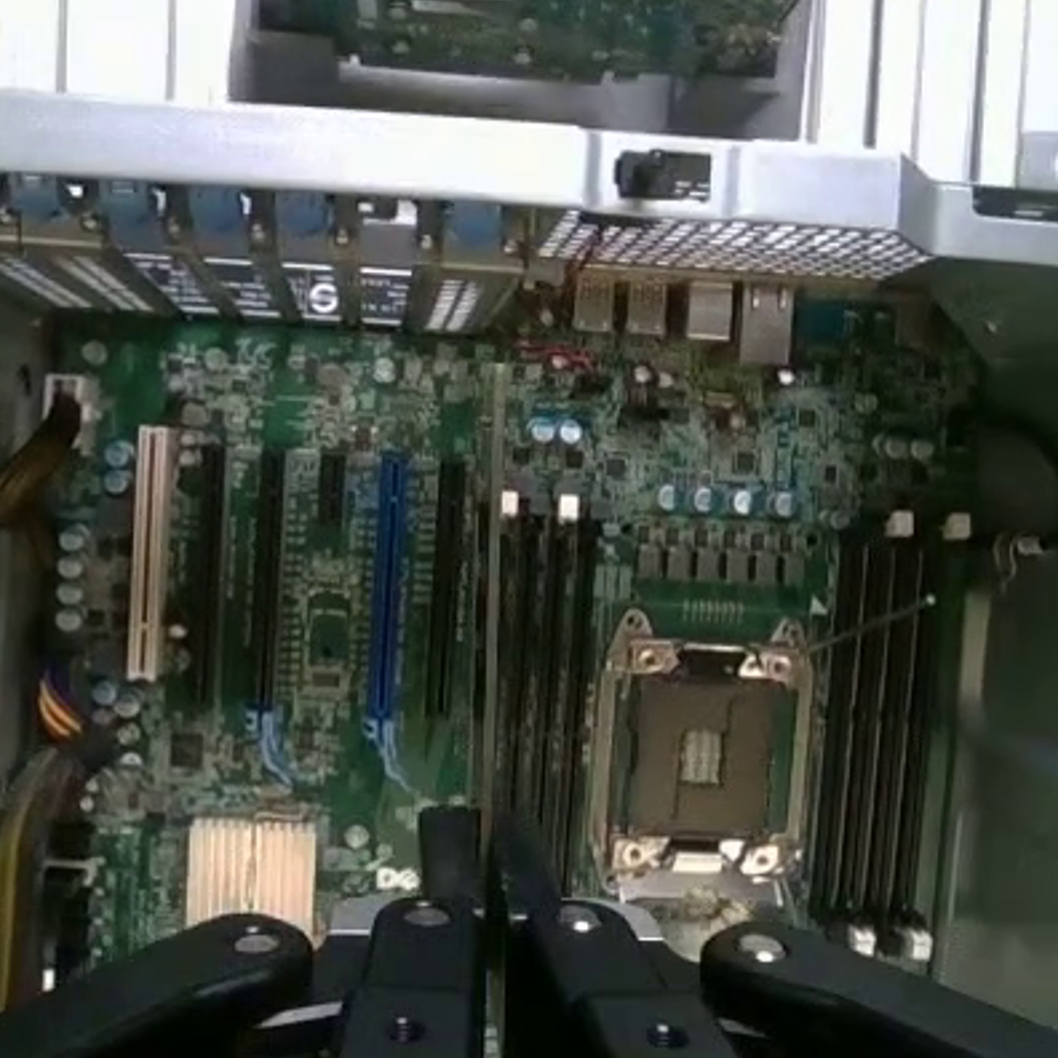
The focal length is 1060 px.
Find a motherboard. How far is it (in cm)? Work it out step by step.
Position in the image: (458, 581)
Edges: (48, 626), (946, 613)
Apparent size = √((946 - 48)² + (626 - 613)²) = 898 px
True size ≈ 31.7 cm
Distance from the camera = focal length · true size / apparent size = 1060 · 31.7 / 898 = 37.4 cm
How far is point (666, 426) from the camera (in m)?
0.368
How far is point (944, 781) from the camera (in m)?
0.377
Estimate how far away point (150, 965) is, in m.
0.098
